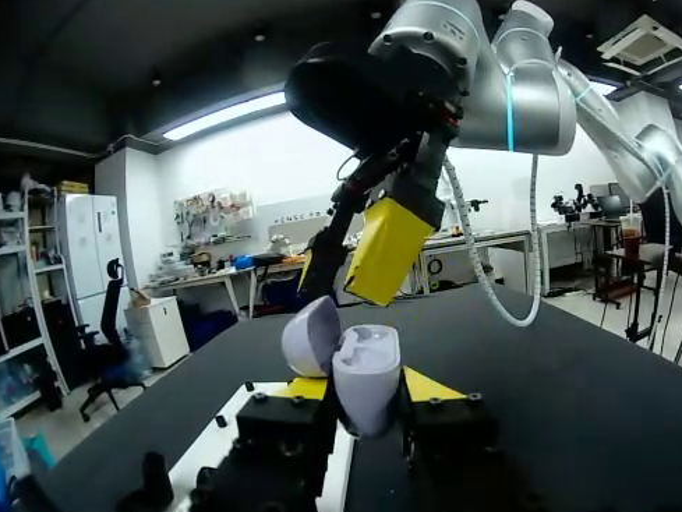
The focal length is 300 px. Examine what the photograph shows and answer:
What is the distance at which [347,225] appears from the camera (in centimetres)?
22.2

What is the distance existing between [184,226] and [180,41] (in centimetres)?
227.0

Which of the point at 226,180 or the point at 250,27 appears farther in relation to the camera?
the point at 226,180

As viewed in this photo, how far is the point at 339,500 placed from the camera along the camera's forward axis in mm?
153

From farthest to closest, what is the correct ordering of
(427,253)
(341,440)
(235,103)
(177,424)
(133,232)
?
(133,232) → (235,103) → (427,253) → (177,424) → (341,440)

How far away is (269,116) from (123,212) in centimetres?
215.3

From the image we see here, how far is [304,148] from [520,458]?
335.7 cm

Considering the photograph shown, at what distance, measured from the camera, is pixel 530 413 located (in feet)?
0.647

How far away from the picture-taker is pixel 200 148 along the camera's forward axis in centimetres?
335.1

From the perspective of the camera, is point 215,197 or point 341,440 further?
point 215,197

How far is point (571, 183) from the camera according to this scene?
2.682 m

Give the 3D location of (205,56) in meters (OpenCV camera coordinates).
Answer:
(-1.610, -2.248, 2.529)

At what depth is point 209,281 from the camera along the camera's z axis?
2689mm

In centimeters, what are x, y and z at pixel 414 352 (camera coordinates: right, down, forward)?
(10.4, 13.8, 39.6)

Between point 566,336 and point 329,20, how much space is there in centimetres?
334.0

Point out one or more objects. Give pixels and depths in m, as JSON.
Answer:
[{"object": "pale grey earbud case", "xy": [364, 380], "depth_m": 0.098}]

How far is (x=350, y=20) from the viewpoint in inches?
93.63

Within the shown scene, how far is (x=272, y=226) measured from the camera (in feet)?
10.541
